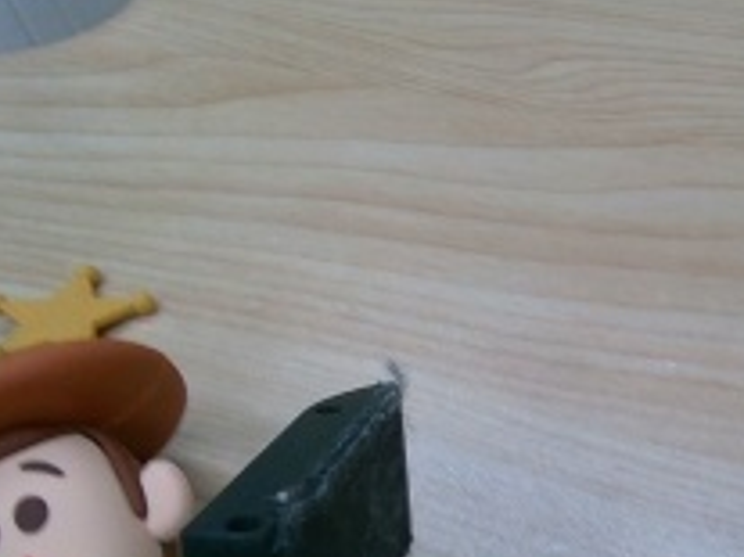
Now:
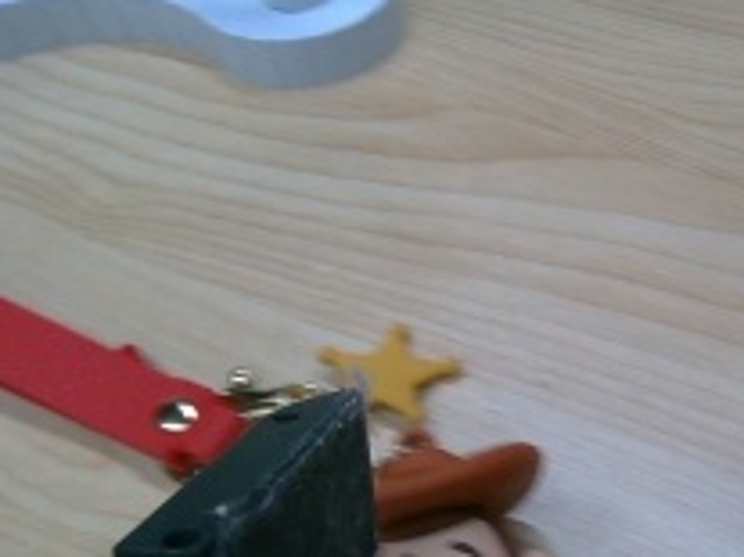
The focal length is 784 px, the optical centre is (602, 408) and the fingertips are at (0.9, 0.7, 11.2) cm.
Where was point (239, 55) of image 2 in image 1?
out of view
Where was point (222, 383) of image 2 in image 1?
out of view
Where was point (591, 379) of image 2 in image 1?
[302, 300]
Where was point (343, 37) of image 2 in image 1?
out of view
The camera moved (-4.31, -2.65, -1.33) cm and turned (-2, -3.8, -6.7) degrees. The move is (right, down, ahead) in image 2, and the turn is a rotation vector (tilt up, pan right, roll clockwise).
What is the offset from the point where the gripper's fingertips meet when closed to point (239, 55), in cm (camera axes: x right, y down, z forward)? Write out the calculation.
Same point in image 1: out of view, so can't triangulate
Estimated depth ≈ 22.2 cm
Right of the camera ≈ -10.4 cm
Down from the camera ≈ -10.1 cm
From the fingertips = (right, down, depth) − fingertips = (-10.4, -10.1, 22.2) − (0.9, 0.7, 11.2) = (-11.3, -10.8, 11.0) cm
Between the fingers? no
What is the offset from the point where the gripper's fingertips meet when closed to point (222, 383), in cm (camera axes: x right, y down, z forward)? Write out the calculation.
Same point in image 1: out of view, so can't triangulate
Estimated depth ≈ 16.8 cm
Right of the camera = (x − centre x) × depth / focal length = (222 − 602) × 16.8 / 784 = -8.1 cm
Down from the camera = (y − centre y) × depth / focal length = (383 − 408) × 16.8 / 784 = -0.5 cm
From the fingertips = (right, down, depth) − fingertips = (-8.1, -0.5, 16.8) − (0.9, 0.7, 11.2) = (-9.0, -1.2, 5.6) cm
Between the fingers? no
